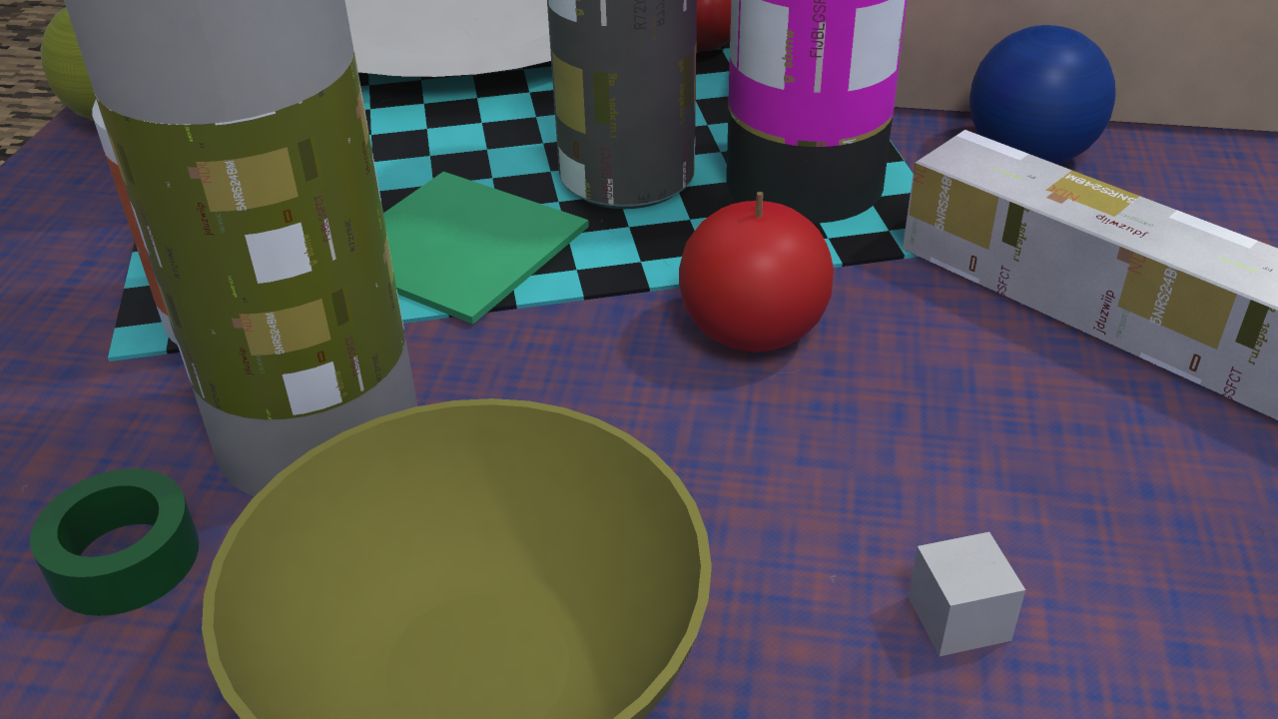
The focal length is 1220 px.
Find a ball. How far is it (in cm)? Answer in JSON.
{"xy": [1043, 93], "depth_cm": 55.5}
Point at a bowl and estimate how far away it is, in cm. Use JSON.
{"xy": [460, 573], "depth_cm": 39.9}
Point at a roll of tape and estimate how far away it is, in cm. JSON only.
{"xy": [129, 567], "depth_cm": 38.6}
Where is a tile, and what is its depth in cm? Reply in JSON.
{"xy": [470, 244], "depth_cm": 54.8}
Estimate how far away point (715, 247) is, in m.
0.463
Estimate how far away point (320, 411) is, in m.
0.409
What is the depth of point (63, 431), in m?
0.464
